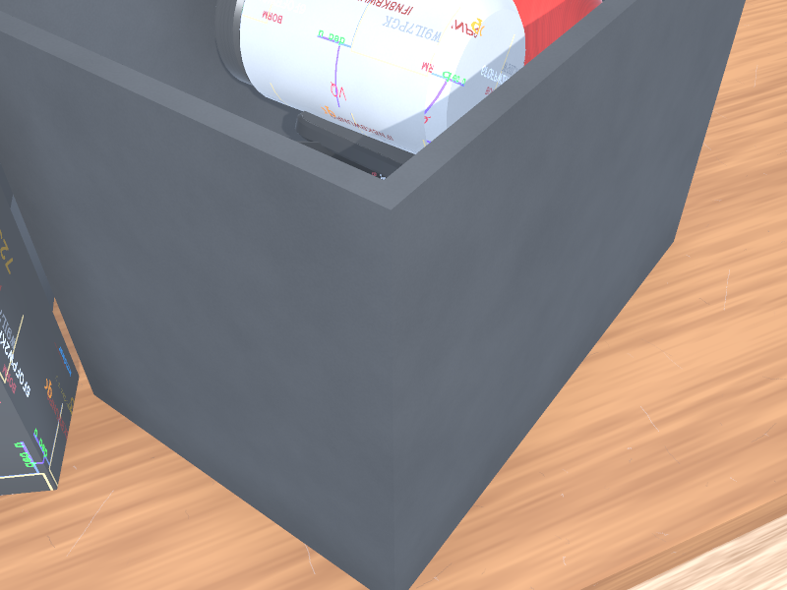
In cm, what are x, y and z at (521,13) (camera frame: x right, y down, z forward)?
(5.9, -12.9, 38.6)

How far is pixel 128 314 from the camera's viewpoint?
358mm

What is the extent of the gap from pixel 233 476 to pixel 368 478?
0.357 feet

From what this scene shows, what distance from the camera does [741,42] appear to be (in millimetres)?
723

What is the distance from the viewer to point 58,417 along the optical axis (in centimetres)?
42.0

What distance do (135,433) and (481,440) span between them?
0.184 meters

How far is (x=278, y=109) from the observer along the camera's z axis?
46.5 cm

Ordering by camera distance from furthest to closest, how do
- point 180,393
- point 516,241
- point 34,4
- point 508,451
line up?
point 508,451 > point 180,393 > point 34,4 > point 516,241

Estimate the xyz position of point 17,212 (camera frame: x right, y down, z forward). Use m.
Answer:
(-0.202, -0.044, 0.454)

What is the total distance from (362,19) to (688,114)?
0.191 metres

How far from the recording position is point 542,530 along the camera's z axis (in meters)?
0.393

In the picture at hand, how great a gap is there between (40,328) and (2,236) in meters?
0.057

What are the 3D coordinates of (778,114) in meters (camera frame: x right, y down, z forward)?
(0.293, -0.137, 0.643)

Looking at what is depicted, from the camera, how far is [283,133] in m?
0.477

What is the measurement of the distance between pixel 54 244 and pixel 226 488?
0.461 ft

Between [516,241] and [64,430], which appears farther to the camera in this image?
[64,430]

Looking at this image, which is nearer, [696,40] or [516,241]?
[516,241]

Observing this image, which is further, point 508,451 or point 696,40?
point 508,451

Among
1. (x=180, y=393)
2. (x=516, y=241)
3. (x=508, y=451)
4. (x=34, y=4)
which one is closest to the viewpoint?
(x=516, y=241)

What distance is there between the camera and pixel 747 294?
1.653ft

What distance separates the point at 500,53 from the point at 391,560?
207 millimetres

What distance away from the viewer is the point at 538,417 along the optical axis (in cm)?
43.7

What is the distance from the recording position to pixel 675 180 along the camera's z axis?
1.533ft
